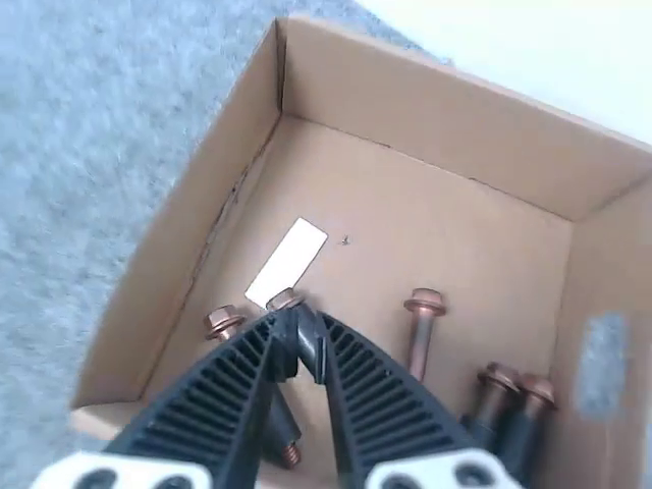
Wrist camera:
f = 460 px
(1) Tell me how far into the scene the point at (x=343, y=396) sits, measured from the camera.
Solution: ~10 centimeters
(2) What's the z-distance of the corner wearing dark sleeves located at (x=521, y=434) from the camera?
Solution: ~20 centimeters
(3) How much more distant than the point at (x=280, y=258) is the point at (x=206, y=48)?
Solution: ~4 centimeters
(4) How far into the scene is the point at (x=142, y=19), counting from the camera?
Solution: ~27 centimeters
